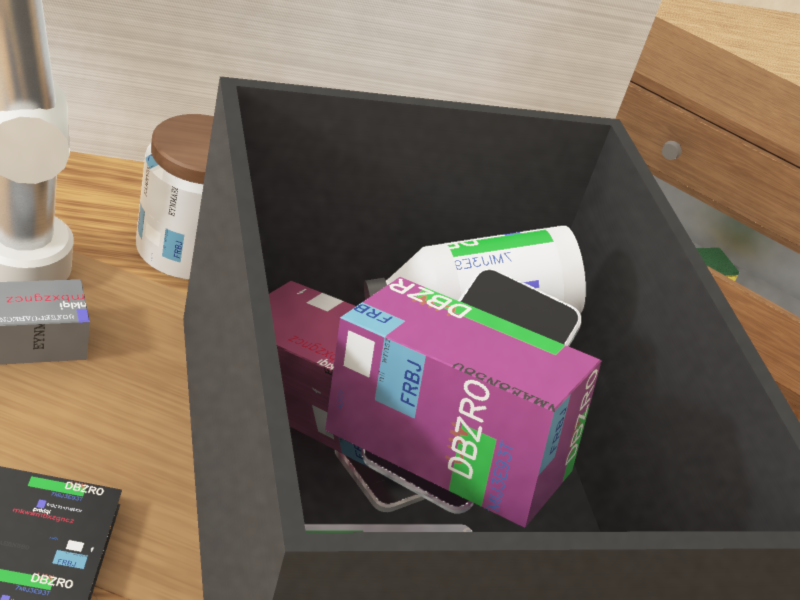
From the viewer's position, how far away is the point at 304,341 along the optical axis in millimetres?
802

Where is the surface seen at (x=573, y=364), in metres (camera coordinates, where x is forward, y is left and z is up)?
(0.640, -0.094, -0.035)

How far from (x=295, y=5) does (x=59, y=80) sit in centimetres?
25.0

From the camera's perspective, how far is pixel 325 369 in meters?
0.771

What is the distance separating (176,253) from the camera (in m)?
0.955

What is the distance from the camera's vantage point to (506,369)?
2.055 feet

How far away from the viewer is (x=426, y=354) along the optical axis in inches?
24.76

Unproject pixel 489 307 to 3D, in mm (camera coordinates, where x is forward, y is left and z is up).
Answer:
(760, -57, -5)

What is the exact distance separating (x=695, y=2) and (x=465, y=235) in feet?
9.780

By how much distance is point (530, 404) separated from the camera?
0.605m

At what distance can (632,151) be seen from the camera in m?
0.856

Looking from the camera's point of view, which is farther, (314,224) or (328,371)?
(314,224)

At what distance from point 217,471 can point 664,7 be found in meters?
3.139

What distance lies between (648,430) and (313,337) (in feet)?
0.771

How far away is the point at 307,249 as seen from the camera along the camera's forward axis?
0.903 meters

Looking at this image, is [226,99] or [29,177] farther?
[29,177]

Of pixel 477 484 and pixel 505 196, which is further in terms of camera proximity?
pixel 505 196

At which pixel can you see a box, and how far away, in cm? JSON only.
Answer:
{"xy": [460, 397], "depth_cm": 62.7}
